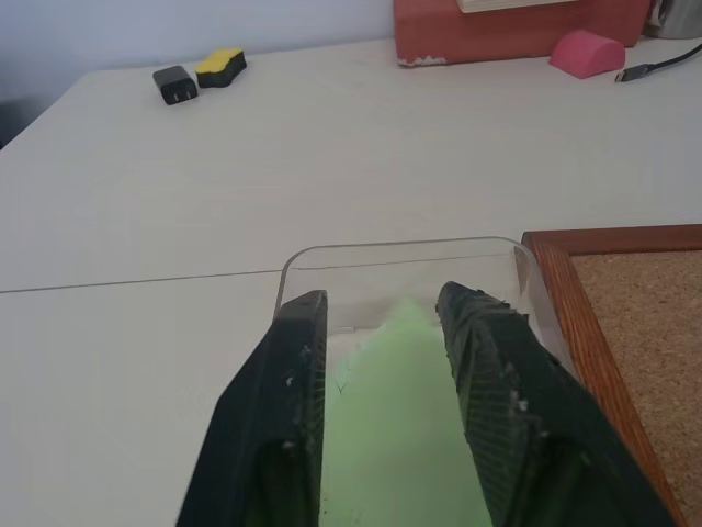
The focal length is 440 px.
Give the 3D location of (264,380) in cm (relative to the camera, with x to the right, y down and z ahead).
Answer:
(-1.3, 1.7, 6.6)

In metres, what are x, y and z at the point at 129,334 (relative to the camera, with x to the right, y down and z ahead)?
(-0.118, 0.036, 0.229)

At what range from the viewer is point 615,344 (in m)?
0.20

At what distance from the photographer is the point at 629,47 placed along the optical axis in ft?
1.55

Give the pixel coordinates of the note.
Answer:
[396, 423]

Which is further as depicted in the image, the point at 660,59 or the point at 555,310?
the point at 660,59

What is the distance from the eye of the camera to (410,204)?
30.2 cm

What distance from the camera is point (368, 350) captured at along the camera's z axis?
169mm

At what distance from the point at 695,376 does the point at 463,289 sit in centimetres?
15.4

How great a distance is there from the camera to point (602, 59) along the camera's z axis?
423mm

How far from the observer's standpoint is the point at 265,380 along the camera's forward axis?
66mm

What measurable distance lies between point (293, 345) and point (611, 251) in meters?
0.23

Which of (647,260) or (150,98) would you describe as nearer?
(647,260)

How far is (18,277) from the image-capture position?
0.27 meters

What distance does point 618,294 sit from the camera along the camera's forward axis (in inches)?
8.57

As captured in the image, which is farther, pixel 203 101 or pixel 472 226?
pixel 203 101

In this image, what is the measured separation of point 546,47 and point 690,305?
1.248ft

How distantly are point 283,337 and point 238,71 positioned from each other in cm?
55.7
